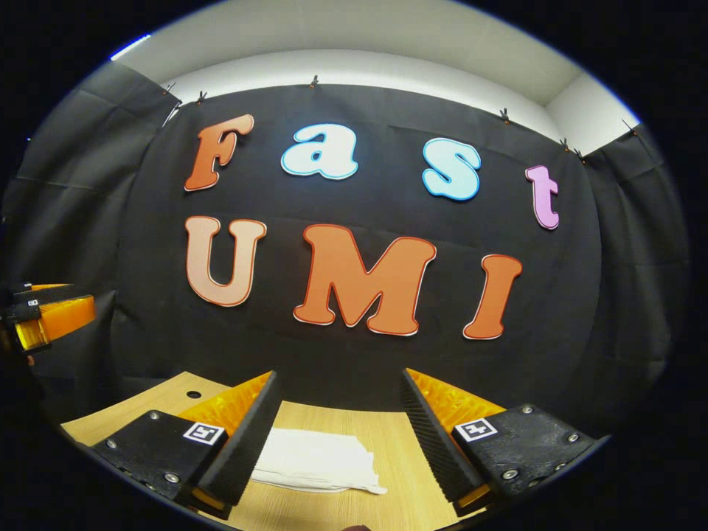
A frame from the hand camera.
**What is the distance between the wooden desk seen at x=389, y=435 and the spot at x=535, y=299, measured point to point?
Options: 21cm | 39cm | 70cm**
70cm

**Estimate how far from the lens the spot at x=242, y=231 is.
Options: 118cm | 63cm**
63cm

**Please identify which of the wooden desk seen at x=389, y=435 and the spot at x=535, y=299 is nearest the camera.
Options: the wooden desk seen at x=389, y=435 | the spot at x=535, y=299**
the wooden desk seen at x=389, y=435

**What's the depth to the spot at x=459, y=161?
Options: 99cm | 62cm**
62cm

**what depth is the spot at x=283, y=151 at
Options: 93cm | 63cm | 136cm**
63cm

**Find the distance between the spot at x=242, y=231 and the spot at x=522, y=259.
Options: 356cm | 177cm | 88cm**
88cm

